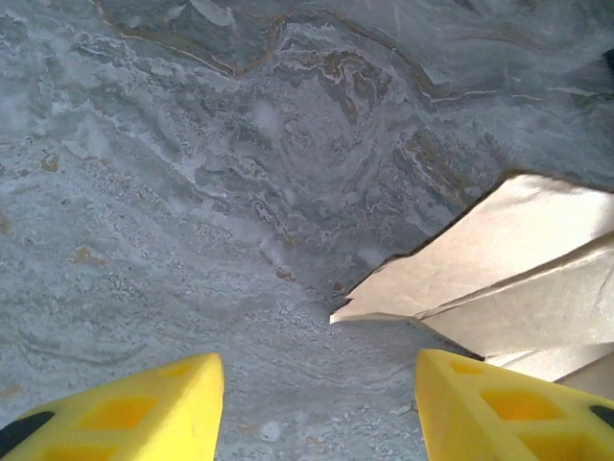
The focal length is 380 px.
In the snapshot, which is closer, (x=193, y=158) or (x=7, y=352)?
(x=7, y=352)

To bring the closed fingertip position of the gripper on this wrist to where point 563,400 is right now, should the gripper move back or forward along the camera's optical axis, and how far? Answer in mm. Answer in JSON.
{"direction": "back", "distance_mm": 28}

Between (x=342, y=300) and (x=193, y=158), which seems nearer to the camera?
(x=193, y=158)

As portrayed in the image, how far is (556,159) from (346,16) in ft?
0.696

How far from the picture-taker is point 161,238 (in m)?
0.189

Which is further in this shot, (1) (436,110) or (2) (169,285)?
(1) (436,110)

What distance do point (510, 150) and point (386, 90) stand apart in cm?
11.8

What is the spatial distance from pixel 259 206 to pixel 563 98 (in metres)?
0.298

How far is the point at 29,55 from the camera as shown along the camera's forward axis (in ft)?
0.583

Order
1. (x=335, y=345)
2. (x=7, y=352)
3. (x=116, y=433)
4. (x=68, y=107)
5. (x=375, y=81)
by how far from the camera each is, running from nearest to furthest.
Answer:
(x=116, y=433)
(x=7, y=352)
(x=68, y=107)
(x=335, y=345)
(x=375, y=81)

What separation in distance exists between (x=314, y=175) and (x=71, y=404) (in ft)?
0.585

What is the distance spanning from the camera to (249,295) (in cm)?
20.3

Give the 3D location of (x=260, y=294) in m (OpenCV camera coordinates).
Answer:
(-0.028, 0.034, 0.205)

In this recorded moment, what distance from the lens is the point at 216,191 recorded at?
0.203 metres

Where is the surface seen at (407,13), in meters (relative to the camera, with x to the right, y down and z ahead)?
(0.070, -0.158, 0.272)

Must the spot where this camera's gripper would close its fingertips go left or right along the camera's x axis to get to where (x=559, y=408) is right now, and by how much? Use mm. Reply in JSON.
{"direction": "right", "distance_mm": 40}

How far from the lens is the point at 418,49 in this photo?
272 millimetres

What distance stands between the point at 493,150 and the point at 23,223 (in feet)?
0.988

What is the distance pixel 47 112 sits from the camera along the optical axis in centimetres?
17.7

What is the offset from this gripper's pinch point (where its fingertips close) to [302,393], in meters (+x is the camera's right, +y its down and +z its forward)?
(-0.006, 0.054, 0.113)

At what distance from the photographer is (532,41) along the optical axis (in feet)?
1.063

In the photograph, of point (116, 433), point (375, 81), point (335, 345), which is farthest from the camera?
point (375, 81)

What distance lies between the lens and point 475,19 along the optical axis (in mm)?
300

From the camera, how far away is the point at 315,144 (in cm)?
23.0

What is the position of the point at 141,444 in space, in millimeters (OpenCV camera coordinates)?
(-25, 32, 56)

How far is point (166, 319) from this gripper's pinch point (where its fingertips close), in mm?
118

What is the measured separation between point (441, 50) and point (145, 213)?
24.0 centimetres
